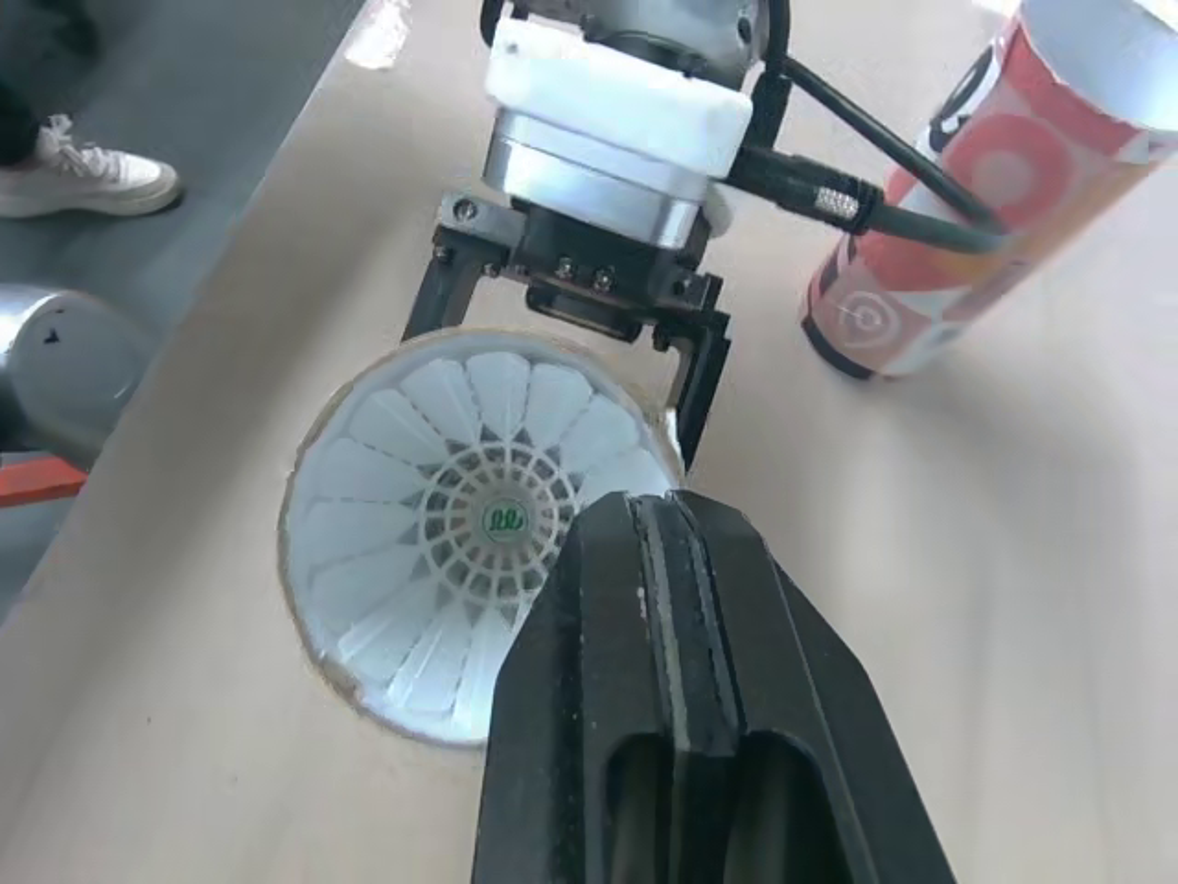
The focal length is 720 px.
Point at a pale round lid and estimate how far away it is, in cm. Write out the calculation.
Location: (444, 477)
Edge pixels: (328, 677), (575, 350)
Size in the image = sqrt((575 - 328)**2 + (677 - 350)**2) = 410 px
True size ~ 7.0 cm
Depth = focal length * true size / size in the image = 720 * 7.0 / 410 = 12.3 cm
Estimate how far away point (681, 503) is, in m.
0.082
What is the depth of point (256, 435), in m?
0.249
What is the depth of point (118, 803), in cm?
19.9
